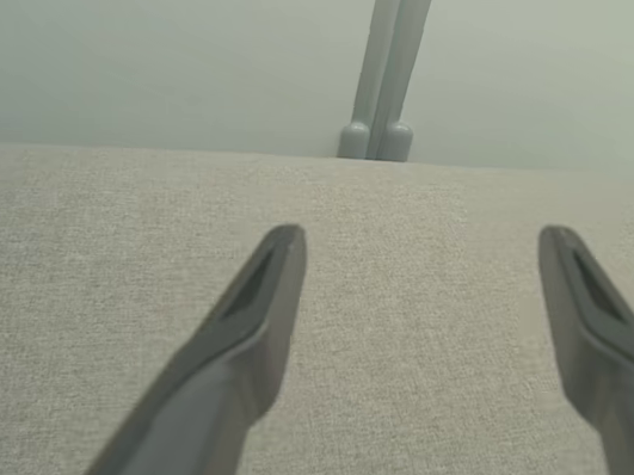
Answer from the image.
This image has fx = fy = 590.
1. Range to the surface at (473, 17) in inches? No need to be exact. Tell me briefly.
The range from the camera to the surface at (473, 17) is 27 inches.
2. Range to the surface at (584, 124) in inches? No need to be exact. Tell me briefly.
The range from the camera to the surface at (584, 124) is 33 inches.
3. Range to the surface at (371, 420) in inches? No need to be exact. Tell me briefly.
The range from the camera to the surface at (371, 420) is 10 inches.
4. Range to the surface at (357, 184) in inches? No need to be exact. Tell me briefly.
The range from the camera to the surface at (357, 184) is 17 inches.
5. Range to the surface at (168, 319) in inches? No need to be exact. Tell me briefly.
The range from the camera to the surface at (168, 319) is 12 inches.
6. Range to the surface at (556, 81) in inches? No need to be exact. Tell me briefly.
The range from the camera to the surface at (556, 81) is 30 inches.
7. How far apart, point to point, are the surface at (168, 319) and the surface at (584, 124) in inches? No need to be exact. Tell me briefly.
Between the surface at (168, 319) and the surface at (584, 124), the distance is 29 inches.
